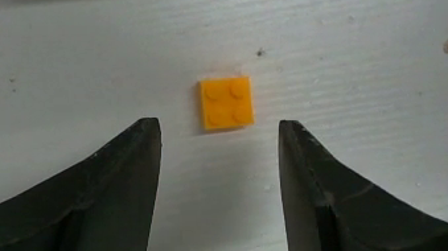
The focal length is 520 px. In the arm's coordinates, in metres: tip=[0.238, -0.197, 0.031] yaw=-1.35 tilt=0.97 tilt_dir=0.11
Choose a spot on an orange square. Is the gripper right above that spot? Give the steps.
Orange square: at (226, 97)
Spot straight below the gripper: (217, 128)
Gap right in the picture ≈ 0.003 m
Gap up in the picture ≈ 0.011 m
Picture right, in the arm's axes = (cos(yaw), sin(yaw)) = (cos(-1.35), sin(-1.35)) = (0.219, -0.976)
Picture up, in the arm's axes = (-sin(yaw), cos(yaw)) = (0.976, 0.219)
Move = gap right · picture right + gap up · picture up = 0.003 · (0.219, -0.976) + 0.011 · (0.976, 0.219) = (0.011, -0.001) m
Target = tip + move = (0.238, -0.197) + (0.011, -0.001) = (0.249, -0.198) m
Distance to move = √(0.011² + (-0.001)²) = 0.011 m
Lined up (within 0.02 m)? 0.011 < 0.02, so yes
